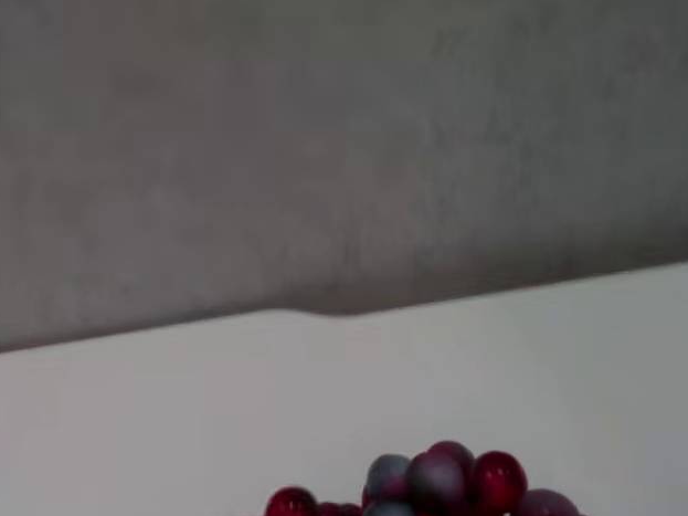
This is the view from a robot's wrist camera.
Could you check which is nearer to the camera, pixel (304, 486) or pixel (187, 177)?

Pixel (304, 486)

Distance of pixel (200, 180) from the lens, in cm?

41.5 centimetres

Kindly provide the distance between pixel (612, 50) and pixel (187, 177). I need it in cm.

27.6 centimetres

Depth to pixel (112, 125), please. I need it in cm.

39.0 centimetres

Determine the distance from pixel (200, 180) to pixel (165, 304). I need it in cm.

9.2 centimetres

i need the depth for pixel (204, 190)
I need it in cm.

41.8 centimetres

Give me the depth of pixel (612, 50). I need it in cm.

42.7 centimetres

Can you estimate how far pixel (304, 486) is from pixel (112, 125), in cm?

22.9 centimetres

